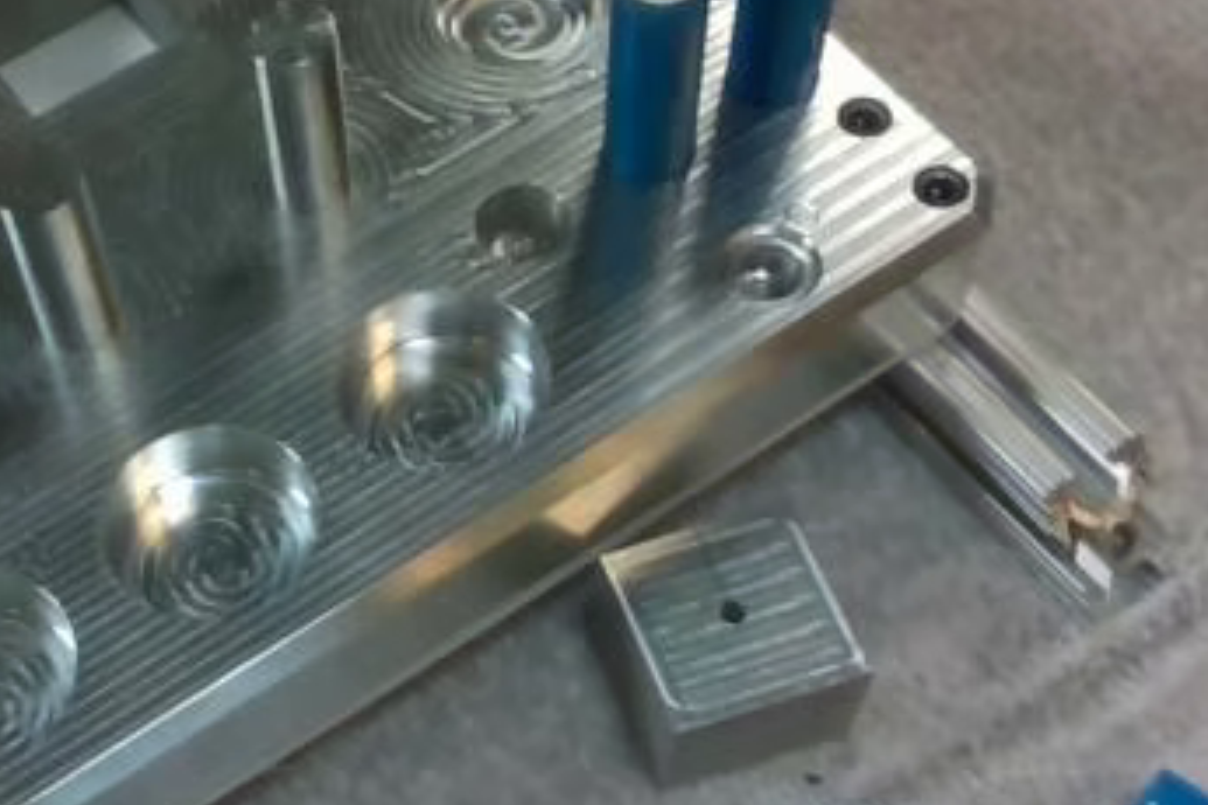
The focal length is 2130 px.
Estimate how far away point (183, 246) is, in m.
0.421
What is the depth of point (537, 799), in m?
0.419
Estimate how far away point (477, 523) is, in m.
0.387
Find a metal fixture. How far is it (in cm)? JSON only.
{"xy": [733, 663], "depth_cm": 39.8}
